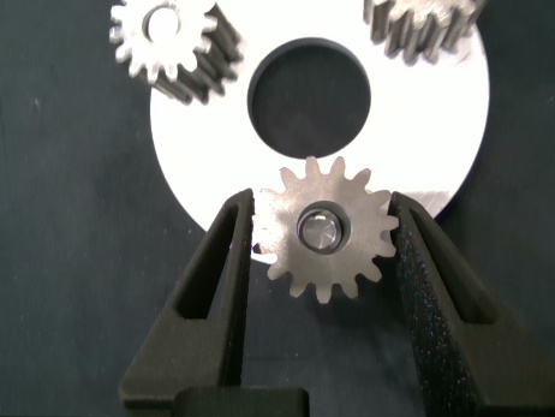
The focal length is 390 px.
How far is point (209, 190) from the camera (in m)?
0.17
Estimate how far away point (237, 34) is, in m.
0.16
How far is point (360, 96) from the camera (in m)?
0.16
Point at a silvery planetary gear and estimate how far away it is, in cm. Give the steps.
Pixel: (421, 25)
Opposite edges: (371, 31), (469, 31)
Span in pixels = 469 - 371 = 98 px
True span ≈ 3.5 cm
Distance = focal length · true span / span in pixels = 390 · 3.5 / 98 = 13.9 cm
